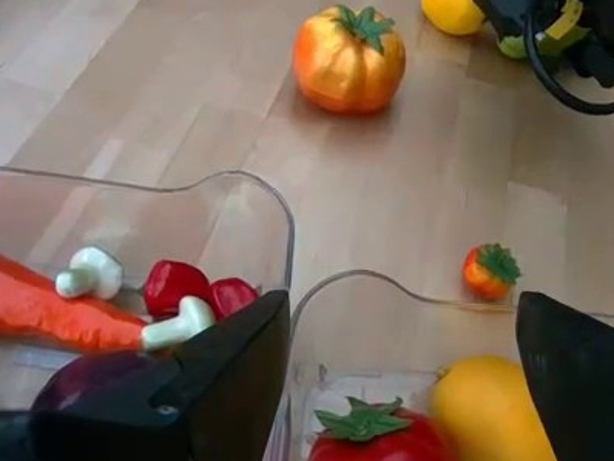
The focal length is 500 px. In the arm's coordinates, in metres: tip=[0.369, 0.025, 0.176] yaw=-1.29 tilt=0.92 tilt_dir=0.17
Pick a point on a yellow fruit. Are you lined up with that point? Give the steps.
Yellow fruit: pixel (485, 412)
Spot straight below the gripper: (348, 422)
Error right in the image ≈ 0.067 m
Error up in the image ≈ 0.008 m
Image right, in the arm's axes = (cos(yaw), sin(yaw)) = (cos(-1.29), sin(-1.29)) = (0.277, -0.961)
Image up, in the arm's axes = (-sin(yaw), cos(yaw)) = (0.961, 0.277)
Move = error right · image right + error up · image up = 0.067 · (0.277, -0.961) + 0.008 · (0.961, 0.277) = (0.026, -0.062) m
Target = tip + move = (0.369, 0.025) + (0.026, -0.062) = (0.395, -0.037) m
Length of the move = √(0.026² + (-0.062)²) = 0.067 m
Lined up (within 0.02 m)? 0.067 ≥ 0.02, so no
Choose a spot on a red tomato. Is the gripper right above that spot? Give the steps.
Red tomato: pixel (381, 450)
Spot straight below the gripper: (348, 422)
Error right in the image ≈ 0.012 m
Error up in the image ≈ -0.013 m
Image right, in the arm's axes = (cos(yaw), sin(yaw)) = (cos(-1.29), sin(-1.29)) = (0.277, -0.961)
Image up, in the arm's axes = (-sin(yaw), cos(yaw)) = (0.961, 0.277)
Move = error right · image right + error up · image up = 0.012 · (0.277, -0.961) + (-0.013) · (0.961, 0.277) = (-0.009, -0.015) m
Target = tip + move = (0.369, 0.025) + (-0.009, -0.015) = (0.360, 0.010) m
Length of the move = √((-0.009)² + (-0.015)²) = 0.017 m
Lined up (within 0.02 m)? 0.017 < 0.02, so yes
